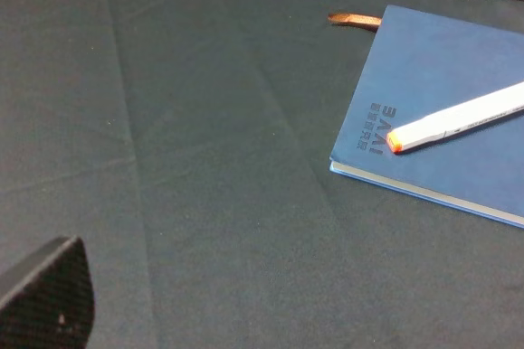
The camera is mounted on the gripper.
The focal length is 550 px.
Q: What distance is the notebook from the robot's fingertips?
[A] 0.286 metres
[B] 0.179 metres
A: A
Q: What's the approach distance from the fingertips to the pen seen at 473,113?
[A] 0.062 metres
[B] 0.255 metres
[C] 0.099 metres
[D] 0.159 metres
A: B
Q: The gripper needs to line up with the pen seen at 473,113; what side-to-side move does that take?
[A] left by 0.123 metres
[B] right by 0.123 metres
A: B
